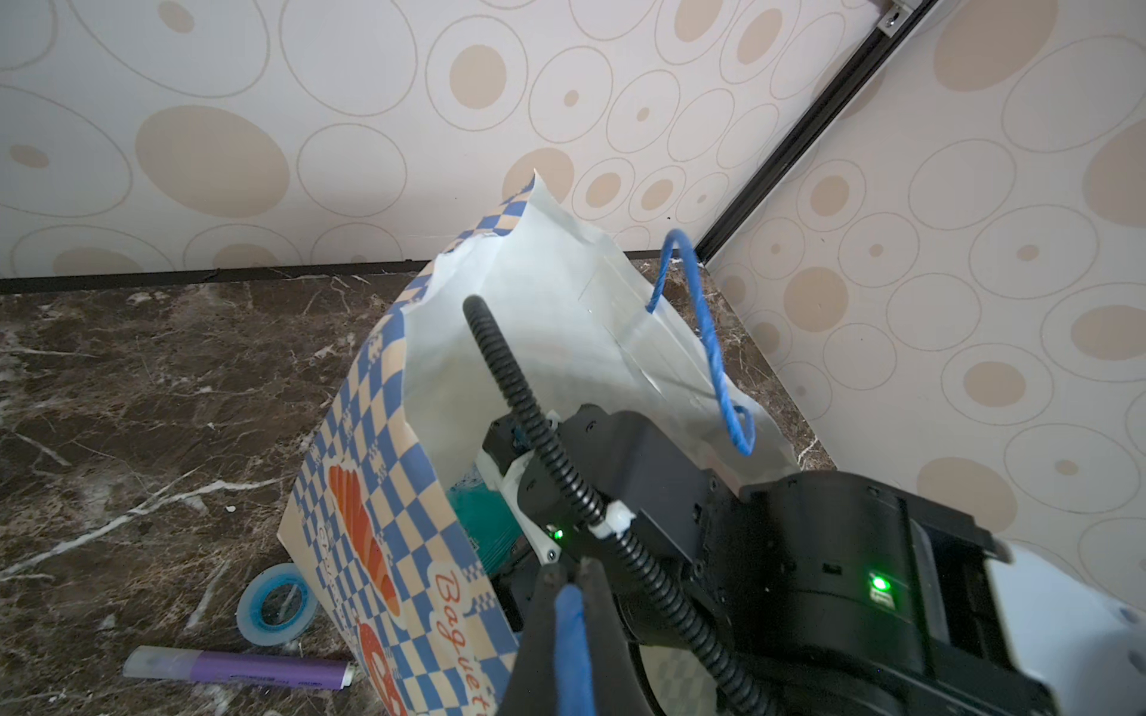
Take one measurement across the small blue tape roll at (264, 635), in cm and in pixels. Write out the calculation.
Physical span ≈ 5.0 cm
Opposite edges: (255, 577), (293, 639)
Span in the image = √((293 - 255)² + (639 - 577)²) = 73 px
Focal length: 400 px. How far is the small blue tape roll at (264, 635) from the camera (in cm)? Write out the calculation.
Distance = focal length · physical span / span in the image = 400 · 5.0 / 73 = 27.4 cm
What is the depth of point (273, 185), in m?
0.395
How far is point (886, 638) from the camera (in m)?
0.121
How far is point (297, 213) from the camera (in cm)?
42.7
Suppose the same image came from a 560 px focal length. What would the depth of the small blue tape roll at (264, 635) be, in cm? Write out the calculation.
Distance = focal length · physical span / span in the image = 560 · 5.0 / 73 = 38.4 cm
